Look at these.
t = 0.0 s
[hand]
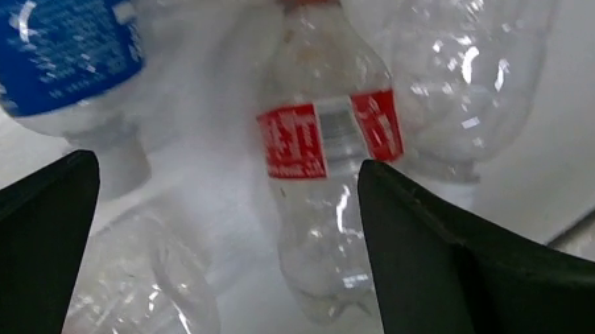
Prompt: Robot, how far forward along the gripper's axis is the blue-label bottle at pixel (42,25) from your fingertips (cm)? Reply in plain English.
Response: Approximately 5.0 cm.

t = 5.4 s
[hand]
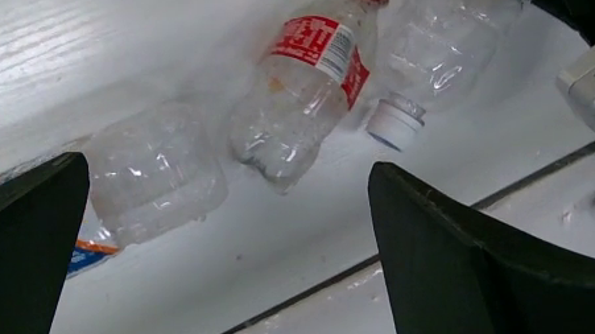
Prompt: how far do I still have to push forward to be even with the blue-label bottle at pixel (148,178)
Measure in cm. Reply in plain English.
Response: 6.3 cm.

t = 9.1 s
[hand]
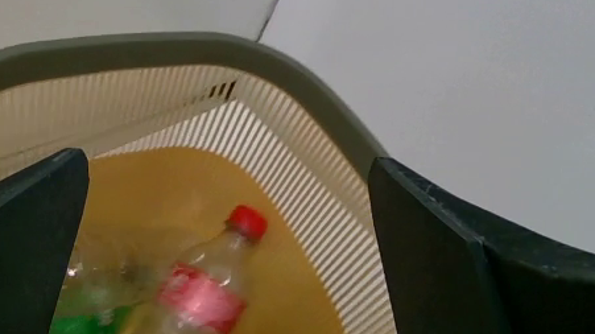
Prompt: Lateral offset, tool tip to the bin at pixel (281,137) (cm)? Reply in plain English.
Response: Close to 3.1 cm to the right.

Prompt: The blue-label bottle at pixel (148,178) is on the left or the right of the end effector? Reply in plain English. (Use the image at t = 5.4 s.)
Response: Left, as far as I can tell.

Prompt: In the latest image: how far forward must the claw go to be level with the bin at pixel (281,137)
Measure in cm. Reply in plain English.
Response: It's 14.7 cm.

